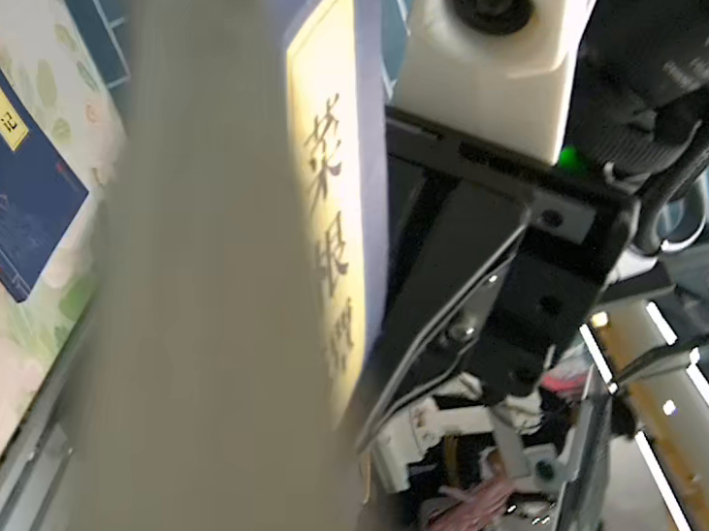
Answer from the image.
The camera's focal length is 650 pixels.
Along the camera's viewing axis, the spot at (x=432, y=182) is 20 centimeters out.
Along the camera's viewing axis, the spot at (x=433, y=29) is 15 centimeters out.
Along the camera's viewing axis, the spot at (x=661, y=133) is 23 centimeters out.
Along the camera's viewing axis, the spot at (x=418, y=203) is 20 centimeters out.
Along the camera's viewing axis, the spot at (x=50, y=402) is 48 centimeters out.
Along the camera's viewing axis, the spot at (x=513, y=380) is 22 centimeters out.
